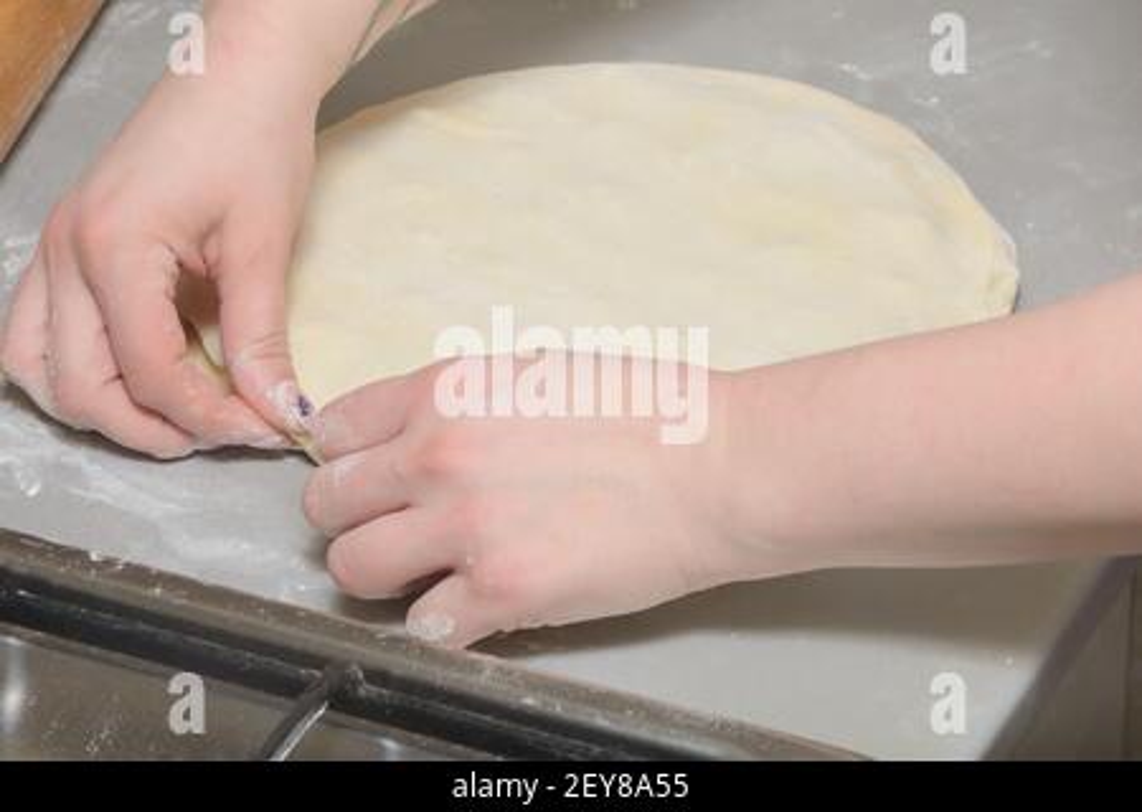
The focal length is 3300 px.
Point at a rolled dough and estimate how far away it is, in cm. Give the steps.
Location: (630, 224)
Edge pixels: (196, 315), (988, 216)
Size in the image = √((988 − 196)² + (315 − 216)²) = 798 px
Physical size ≈ 27.0 cm
Depth = focal length × physical size ÷ size in the image = 3300 × 27.0 ÷ 798 = 111.7 cm
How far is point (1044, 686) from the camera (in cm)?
100.1
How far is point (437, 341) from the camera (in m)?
1.084
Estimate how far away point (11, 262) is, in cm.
114.2
